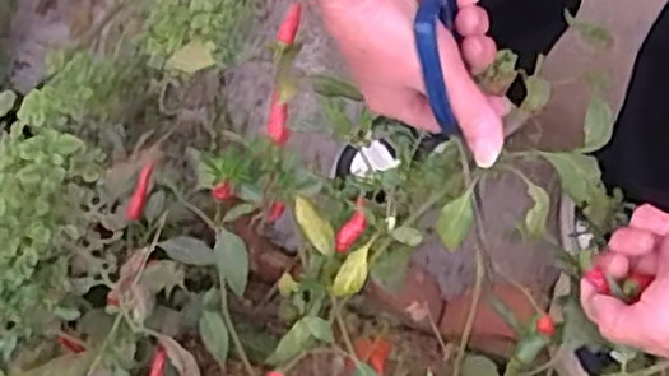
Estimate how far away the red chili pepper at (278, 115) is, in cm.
48.4
